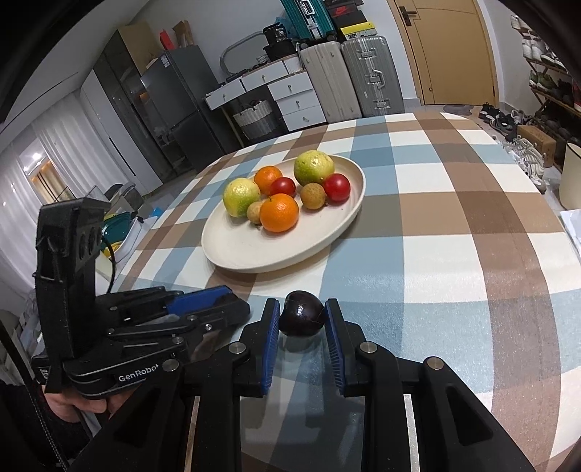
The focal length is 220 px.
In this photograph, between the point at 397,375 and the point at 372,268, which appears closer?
the point at 397,375

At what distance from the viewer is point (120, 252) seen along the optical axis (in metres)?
0.63

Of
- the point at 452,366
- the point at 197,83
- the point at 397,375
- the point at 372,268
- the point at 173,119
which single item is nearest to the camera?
the point at 397,375

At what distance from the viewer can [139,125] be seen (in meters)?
1.90

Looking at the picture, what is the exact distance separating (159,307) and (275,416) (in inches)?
5.10

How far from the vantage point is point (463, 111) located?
1256 millimetres

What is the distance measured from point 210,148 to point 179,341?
7.666ft

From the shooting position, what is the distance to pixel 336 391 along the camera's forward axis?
11.8 centimetres

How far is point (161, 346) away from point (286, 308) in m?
0.08

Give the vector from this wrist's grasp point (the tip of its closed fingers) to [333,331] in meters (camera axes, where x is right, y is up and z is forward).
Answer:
(0.013, 0.003, -0.039)

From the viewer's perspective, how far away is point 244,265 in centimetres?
21.9

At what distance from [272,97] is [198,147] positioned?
0.99 meters

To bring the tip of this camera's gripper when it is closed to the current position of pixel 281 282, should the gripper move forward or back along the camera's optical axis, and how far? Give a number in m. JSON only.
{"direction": "forward", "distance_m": 0.064}

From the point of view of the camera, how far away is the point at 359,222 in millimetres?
209

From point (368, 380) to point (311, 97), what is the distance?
1.86 meters

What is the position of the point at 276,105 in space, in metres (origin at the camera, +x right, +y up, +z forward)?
(-0.219, 1.293, 1.665)

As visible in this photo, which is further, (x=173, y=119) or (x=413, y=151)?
(x=173, y=119)

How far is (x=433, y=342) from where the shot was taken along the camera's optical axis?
115mm

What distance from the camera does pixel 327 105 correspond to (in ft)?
4.80

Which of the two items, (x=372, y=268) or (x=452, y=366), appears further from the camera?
(x=372, y=268)

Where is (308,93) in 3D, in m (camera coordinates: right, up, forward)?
(0.059, 1.226, 1.418)

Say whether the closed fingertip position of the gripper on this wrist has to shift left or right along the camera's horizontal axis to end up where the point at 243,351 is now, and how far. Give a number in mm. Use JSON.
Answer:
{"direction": "left", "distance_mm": 22}

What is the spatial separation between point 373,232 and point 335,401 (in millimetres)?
143

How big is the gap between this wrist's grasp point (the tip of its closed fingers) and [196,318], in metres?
0.07

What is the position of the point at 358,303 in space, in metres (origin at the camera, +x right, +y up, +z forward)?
(0.041, -0.037, 0.155)

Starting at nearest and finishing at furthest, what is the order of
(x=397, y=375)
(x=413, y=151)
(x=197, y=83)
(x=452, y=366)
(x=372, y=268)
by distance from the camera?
(x=397, y=375) → (x=452, y=366) → (x=372, y=268) → (x=413, y=151) → (x=197, y=83)

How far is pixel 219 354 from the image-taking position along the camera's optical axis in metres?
0.07
